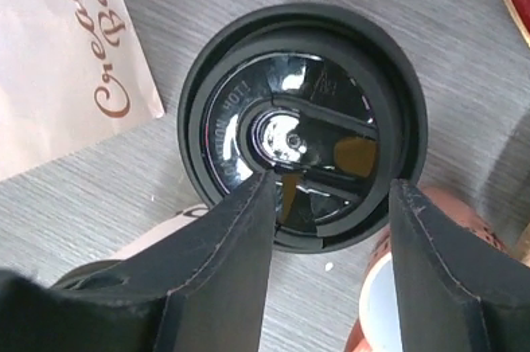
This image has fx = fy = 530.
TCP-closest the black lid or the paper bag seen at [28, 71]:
The black lid.
